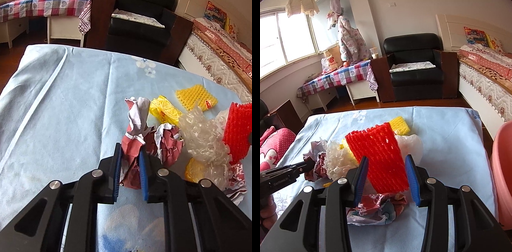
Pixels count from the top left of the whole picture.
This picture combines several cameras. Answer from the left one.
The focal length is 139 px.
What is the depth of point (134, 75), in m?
0.240
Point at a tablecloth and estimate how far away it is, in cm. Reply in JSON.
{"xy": [52, 105], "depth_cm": 16.1}
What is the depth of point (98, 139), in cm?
15.2
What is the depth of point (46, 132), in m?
0.137
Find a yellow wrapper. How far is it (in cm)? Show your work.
Pixel: (164, 110)
Edge pixels: (157, 120), (172, 104)
Apparent size = √((172 - 157)² + (120 - 104)²) = 22 px
Real size ≈ 3.0 cm
Distance = focal length × real size / apparent size = 139 × 3.0 / 22 = 19.0 cm
